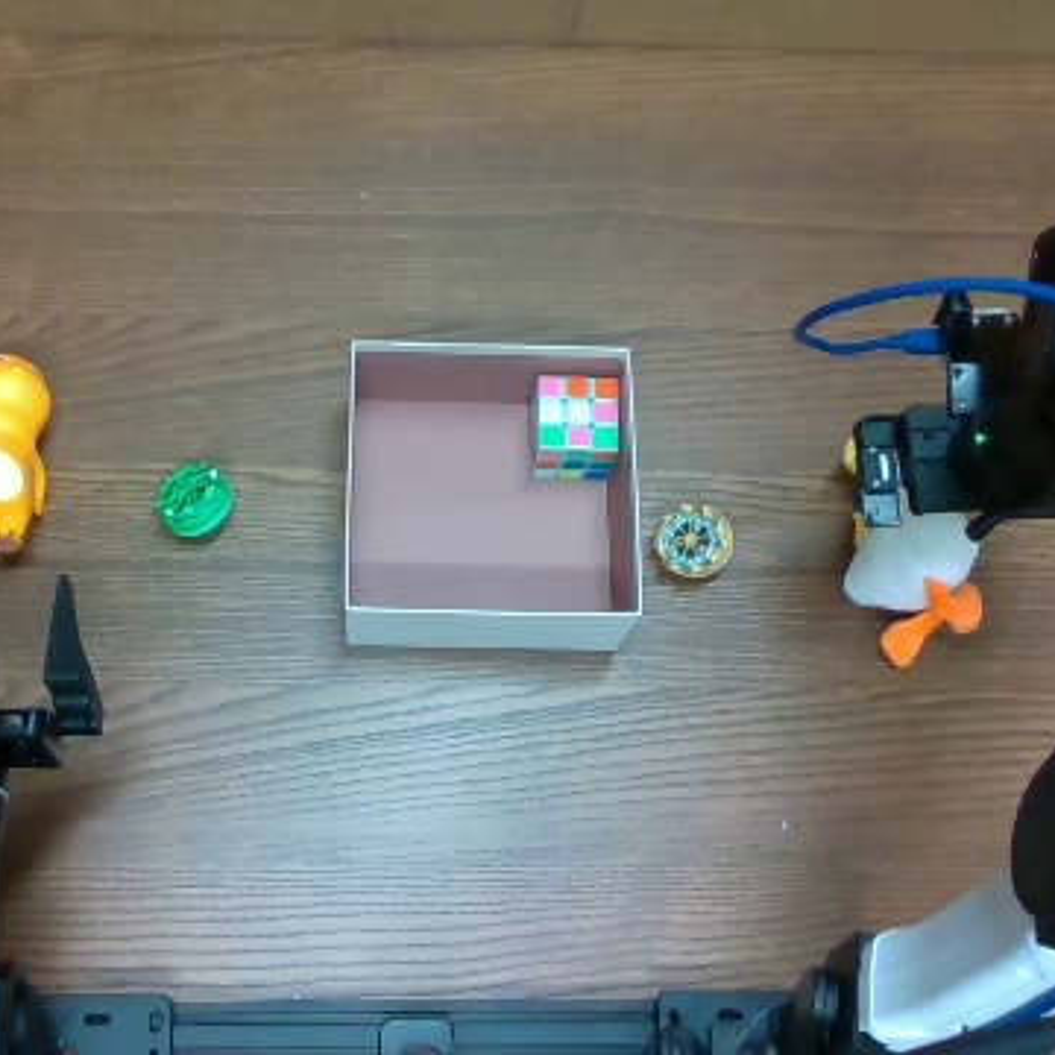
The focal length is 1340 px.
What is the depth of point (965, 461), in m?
0.76
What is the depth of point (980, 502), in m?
0.78
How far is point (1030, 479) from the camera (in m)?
0.73
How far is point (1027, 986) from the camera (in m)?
0.57
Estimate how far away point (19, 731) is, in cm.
68.5
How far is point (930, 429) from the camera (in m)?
0.79
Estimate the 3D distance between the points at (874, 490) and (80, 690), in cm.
47.3
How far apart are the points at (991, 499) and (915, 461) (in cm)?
4.8
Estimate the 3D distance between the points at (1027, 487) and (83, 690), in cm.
53.1
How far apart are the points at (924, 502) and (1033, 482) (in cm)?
6.1
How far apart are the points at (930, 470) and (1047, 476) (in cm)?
6.6
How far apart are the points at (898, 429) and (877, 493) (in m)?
0.04
